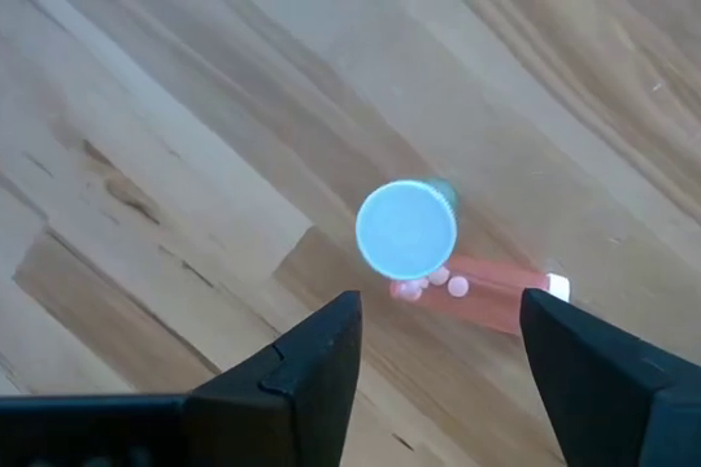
If a grasp were aimed at the exact centre of this view, on which side of the red-pink bottle at (484,278) would the gripper close, left or right? -> left
To push the red-pink bottle at (484,278) off the nearer of the photo's left and right edges, which side of it do I poke, left or right? -> left
Would the upright bottle at (405,230) need a longer hook than the red-pink bottle at (484,278) to pull it in to the camera? -> no
Suppose the upright bottle at (405,230) and the red-pink bottle at (484,278) traded spots. Would the upright bottle at (405,230) then be nearer the camera than the red-pink bottle at (484,278)? -> no
